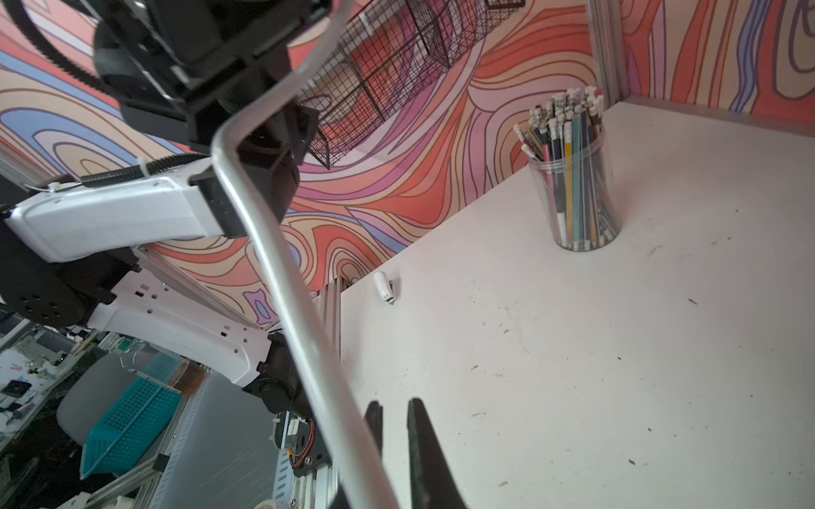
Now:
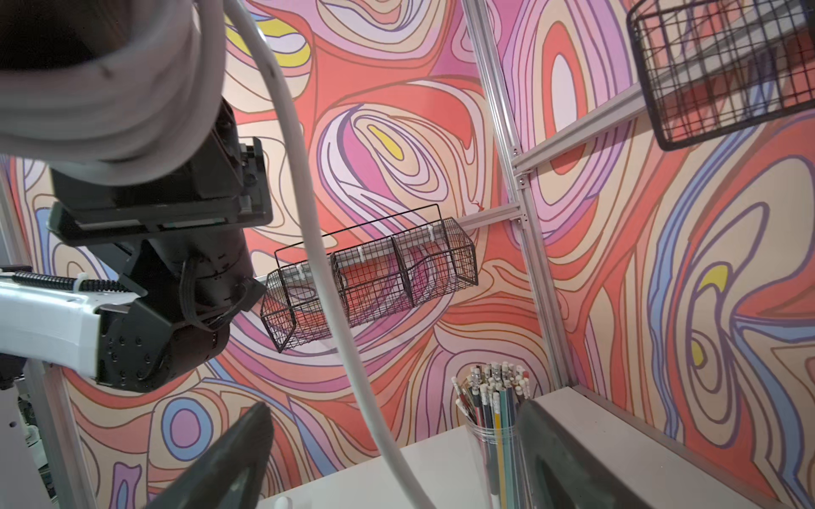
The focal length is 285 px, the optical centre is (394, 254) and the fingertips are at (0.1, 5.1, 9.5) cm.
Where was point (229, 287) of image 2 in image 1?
[287, 122]
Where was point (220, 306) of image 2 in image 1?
[285, 144]
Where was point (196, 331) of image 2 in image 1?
[285, 169]
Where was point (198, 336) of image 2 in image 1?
[285, 174]
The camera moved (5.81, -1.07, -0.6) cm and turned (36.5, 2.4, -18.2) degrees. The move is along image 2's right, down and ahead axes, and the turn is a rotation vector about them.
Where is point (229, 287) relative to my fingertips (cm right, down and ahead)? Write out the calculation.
Same point in image 1: (287, 122)
Lens distortion: small
With the camera's turn undone = (287, 122) rotated by (-36.5, -2.4, 18.2) degrees = (300, 283)
Shift in x = 300 - 229 = 71 px
Pixels from centre = 300 - 394 = -94 px
Depth = (focal length · move right - pixels from centre · move ahead) / shift = (285 · 5.81 - (-94) · (-0.6)) / 71 = (1655.85 - 56.4) / 71 = 1599.45 / 71 = 22.5 cm
Right of the camera = (x - centre x) · depth / focal length = (229 - 394) · 22.5 / 285 = -13.0 cm
Down from the camera = (y - centre y) · depth / focal length = (287 - 254) · 22.5 / 285 = 2.6 cm
From the fingertips = (right, down, depth) - fingertips = (-13.0, 2.6, 22.5) - (0.1, 5.1, 9.5) = (-13.1, -2.5, 13.0) cm
Between the fingers? no
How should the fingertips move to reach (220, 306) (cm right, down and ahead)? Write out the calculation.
Same point in image 1: (285, 144)
Lens distortion: small
With the camera's turn undone = (285, 144) rotated by (-36.5, -2.4, 18.2) degrees = (288, 300)
Shift in x = 288 - 220 = 68 px
Pixels from centre = 288 - 394 = -106 px
Depth = (focal length · move right - pixels from centre · move ahead) / shift = (285 · 5.81 - (-106) · (-0.6)) / 68 = (1655.85 - 63.6) / 68 = 1592.25 / 68 = 23.4 cm
Right of the camera ≈ -14.1 cm
Down from the camera ≈ 4.0 cm
From the fingertips = (right, down, depth) - fingertips = (-14.1, 4.0, 23.4) - (0.1, 5.1, 9.5) = (-14.2, -1.1, 13.9) cm
Between the fingers? no
